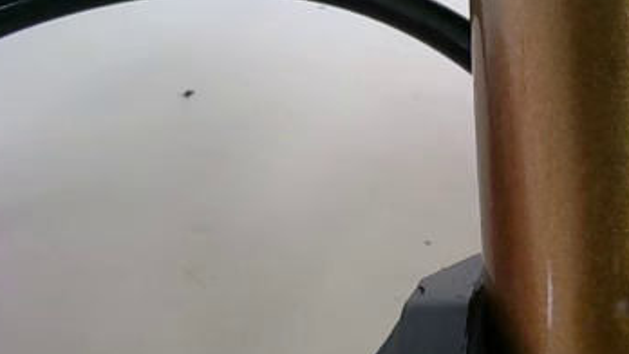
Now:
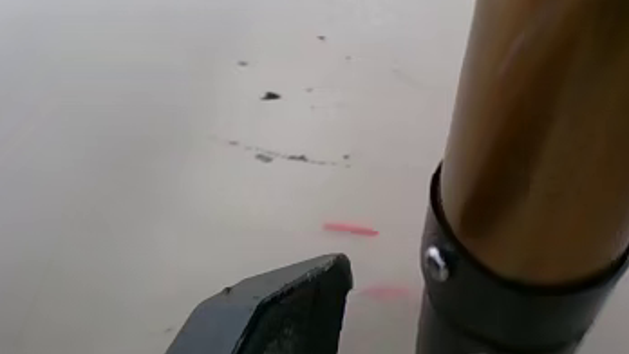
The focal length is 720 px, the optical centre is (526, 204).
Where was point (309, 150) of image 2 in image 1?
hidden
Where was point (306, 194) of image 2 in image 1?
hidden
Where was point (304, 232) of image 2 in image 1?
out of view
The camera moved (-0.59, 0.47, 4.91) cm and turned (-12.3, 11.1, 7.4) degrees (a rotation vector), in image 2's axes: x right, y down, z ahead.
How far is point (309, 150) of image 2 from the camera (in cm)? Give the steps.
Same point in image 1: hidden, so can't triangulate
Depth ~ 16.5 cm
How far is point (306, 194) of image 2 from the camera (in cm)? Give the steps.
Same point in image 1: hidden, so can't triangulate
Depth ~ 15.6 cm
